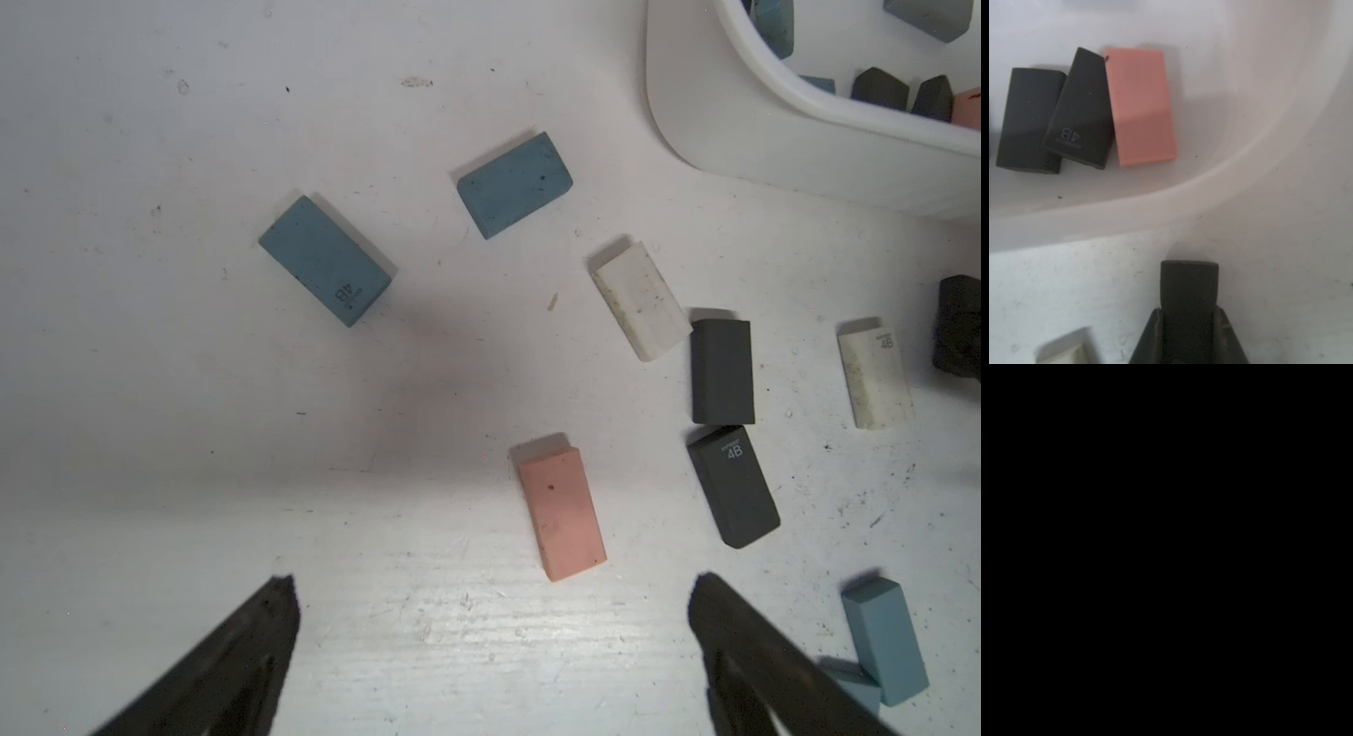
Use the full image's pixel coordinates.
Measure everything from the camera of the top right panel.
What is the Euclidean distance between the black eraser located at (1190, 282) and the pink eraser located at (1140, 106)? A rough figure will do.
7 centimeters.
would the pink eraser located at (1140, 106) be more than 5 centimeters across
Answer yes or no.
No.
